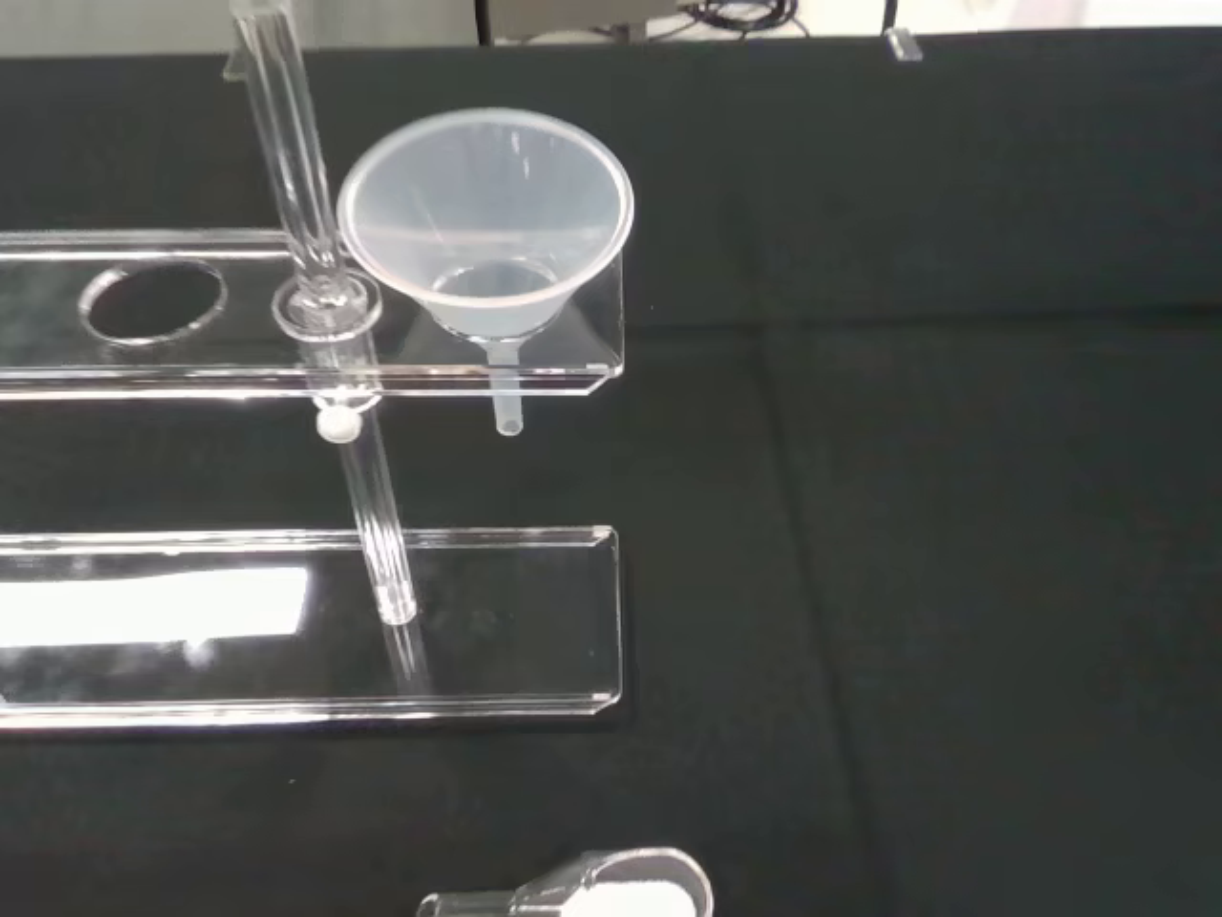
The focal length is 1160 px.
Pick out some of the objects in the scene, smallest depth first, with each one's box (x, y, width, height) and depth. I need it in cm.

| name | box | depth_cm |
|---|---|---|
| clear glass tube | [231, 0, 187, 627] | 38.1 |
| translucent plastic funnel | [338, 109, 296, 231] | 39.2 |
| clear acrylic rack | [0, 0, 632, 730] | 52.0 |

